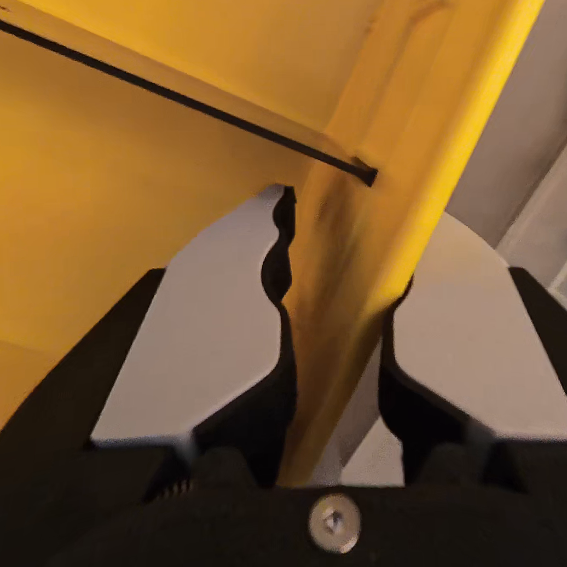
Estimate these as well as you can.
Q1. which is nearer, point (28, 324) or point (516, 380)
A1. point (516, 380)

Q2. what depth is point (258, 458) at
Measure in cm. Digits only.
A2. 10.6

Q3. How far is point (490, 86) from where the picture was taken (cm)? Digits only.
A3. 6.9

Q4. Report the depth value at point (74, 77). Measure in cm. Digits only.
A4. 16.3

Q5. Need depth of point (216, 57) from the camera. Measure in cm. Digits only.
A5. 15.7

